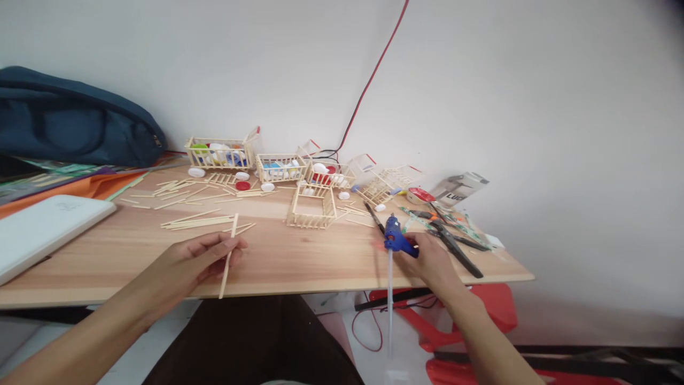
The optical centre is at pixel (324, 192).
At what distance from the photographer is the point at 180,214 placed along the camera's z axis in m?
0.310

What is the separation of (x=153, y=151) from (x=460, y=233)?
0.824 m

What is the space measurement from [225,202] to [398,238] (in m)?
0.374

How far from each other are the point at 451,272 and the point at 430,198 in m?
0.403

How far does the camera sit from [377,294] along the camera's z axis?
934 millimetres

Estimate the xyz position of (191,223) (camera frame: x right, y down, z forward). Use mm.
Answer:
(-234, 72, 298)

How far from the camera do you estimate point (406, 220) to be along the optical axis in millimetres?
489

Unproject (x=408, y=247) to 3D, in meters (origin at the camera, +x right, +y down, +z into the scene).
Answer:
(0.166, 0.144, 0.334)

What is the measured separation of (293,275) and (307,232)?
104mm

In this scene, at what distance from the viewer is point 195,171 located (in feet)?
1.272

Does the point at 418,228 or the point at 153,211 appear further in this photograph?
the point at 418,228

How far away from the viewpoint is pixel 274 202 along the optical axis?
39.7 cm

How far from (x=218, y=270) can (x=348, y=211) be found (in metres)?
0.311

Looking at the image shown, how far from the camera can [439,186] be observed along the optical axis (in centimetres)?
64.0

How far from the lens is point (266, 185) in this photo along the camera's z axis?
1.367 feet

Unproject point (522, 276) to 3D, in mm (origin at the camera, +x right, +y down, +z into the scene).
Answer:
(505, 282, 431)

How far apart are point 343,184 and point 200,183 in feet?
1.134

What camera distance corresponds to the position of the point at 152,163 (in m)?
0.365

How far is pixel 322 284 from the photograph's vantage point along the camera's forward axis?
0.280 meters
